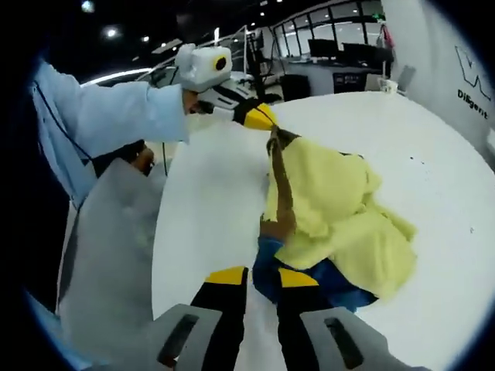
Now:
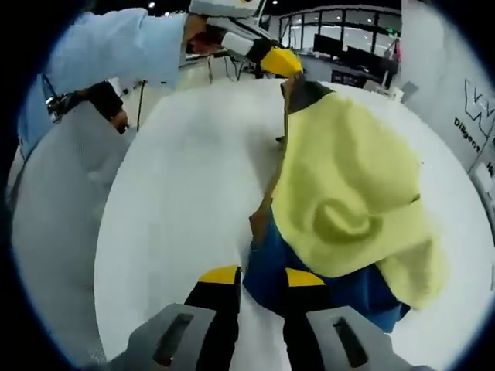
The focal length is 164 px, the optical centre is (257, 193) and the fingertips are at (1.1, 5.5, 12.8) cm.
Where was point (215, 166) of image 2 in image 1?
[227, 199]
